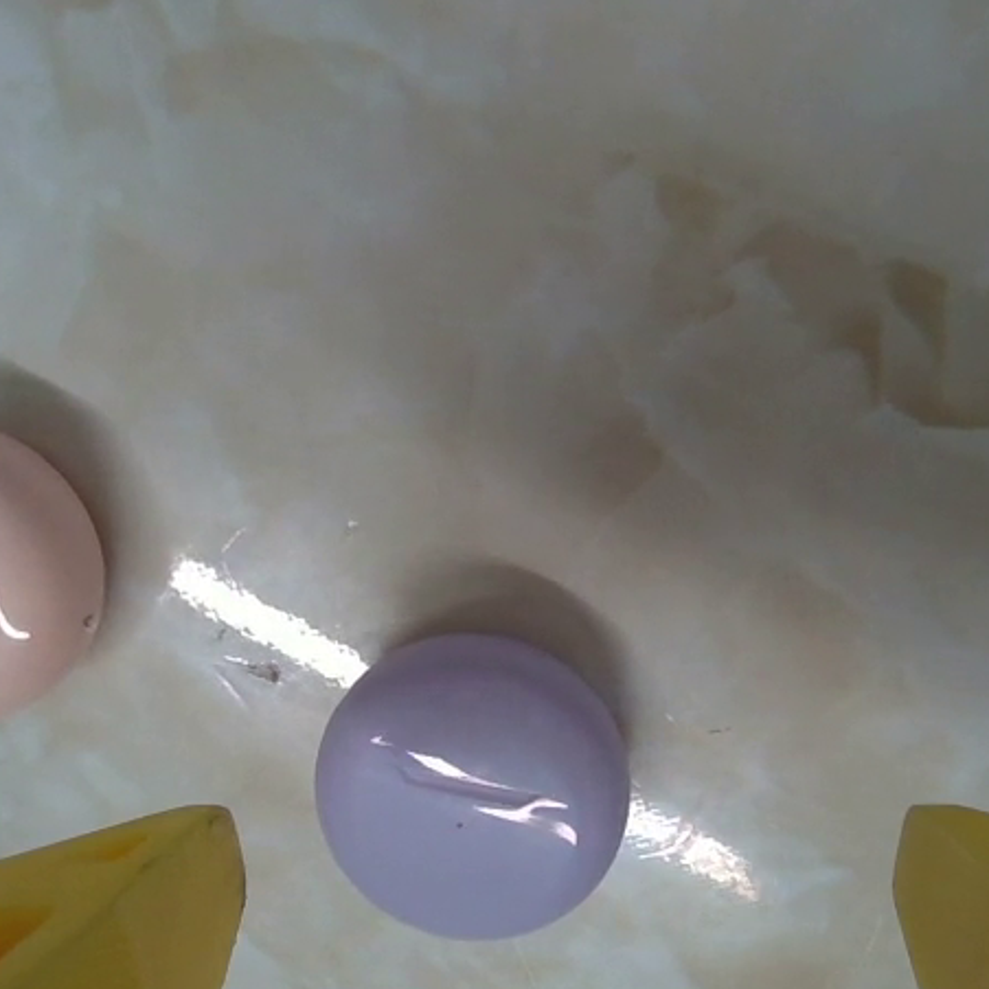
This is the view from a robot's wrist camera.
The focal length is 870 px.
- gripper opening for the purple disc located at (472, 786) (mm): 47
